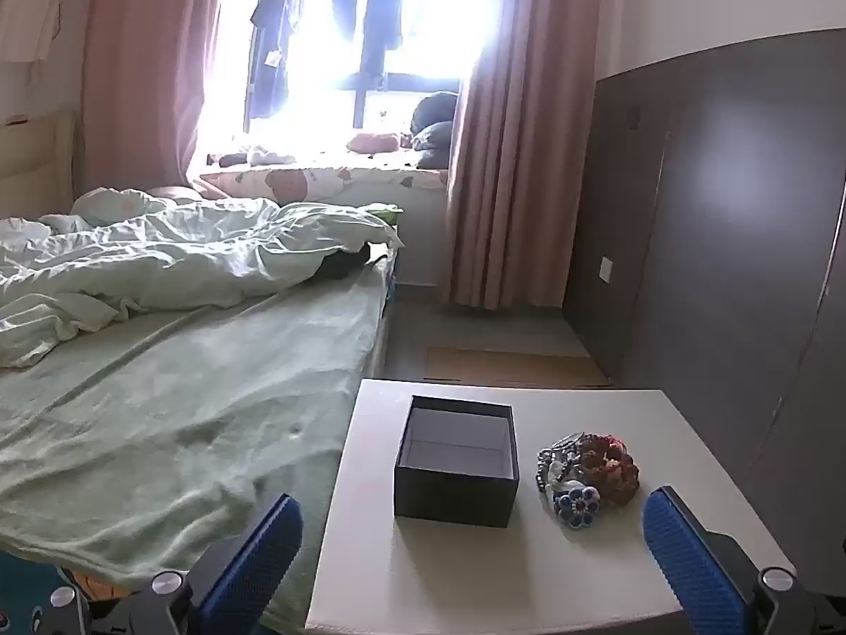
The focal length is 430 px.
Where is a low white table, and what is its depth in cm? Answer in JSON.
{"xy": [474, 576], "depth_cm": 31.8}
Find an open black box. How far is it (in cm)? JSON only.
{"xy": [457, 470], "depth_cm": 35.9}
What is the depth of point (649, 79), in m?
1.187
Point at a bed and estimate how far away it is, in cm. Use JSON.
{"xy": [123, 392], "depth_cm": 45.2}
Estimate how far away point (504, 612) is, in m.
0.288
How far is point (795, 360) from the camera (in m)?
0.691
